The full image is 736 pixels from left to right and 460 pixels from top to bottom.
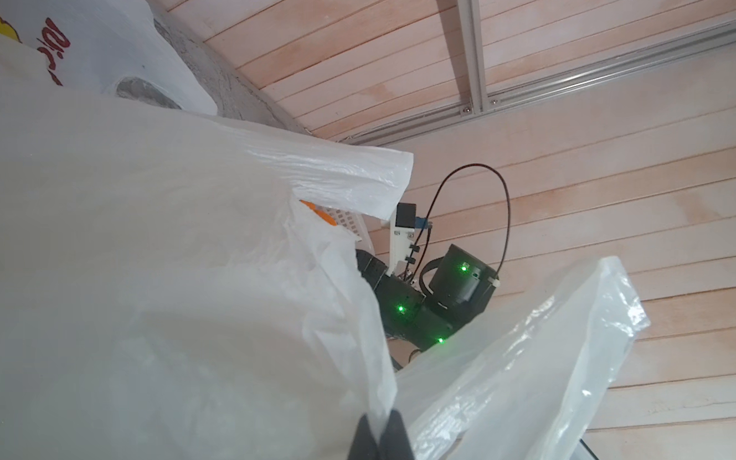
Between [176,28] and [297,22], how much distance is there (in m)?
0.165

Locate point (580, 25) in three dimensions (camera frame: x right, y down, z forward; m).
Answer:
(0.384, -0.346, 0.641)

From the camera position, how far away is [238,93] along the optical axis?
0.596 meters

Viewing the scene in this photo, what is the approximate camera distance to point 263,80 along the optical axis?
26.06 inches

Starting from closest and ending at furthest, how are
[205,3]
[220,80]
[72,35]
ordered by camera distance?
[72,35] < [205,3] < [220,80]

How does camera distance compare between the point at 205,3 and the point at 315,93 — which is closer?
the point at 205,3

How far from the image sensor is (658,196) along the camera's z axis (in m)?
0.700

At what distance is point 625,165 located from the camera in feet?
2.380

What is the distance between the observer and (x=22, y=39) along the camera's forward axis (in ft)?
0.951

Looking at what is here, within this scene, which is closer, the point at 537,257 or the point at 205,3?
the point at 205,3

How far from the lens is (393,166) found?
0.886 ft

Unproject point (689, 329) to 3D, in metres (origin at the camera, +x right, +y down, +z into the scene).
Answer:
(0.592, 0.169, 0.659)

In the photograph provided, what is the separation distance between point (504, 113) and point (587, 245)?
12.53 inches

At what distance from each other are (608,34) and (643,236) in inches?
14.55

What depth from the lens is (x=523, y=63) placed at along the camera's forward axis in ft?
2.364

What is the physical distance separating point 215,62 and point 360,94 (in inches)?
11.11

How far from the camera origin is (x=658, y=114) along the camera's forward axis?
71.6 centimetres
